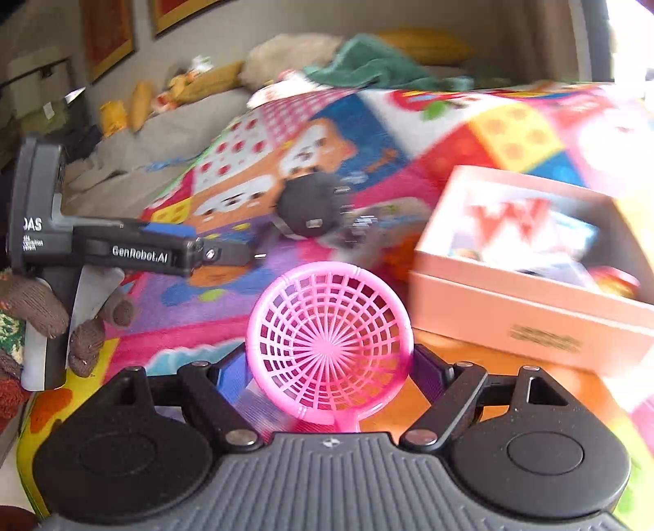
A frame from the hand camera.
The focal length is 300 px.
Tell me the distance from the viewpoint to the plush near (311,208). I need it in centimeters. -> 31.7
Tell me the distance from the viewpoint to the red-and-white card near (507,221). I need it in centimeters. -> 24.2
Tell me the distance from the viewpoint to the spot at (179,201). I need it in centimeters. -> 56.6
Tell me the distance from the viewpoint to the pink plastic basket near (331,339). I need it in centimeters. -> 14.0
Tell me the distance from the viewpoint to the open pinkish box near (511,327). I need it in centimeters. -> 17.7
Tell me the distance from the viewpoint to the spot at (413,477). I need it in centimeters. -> 4.5
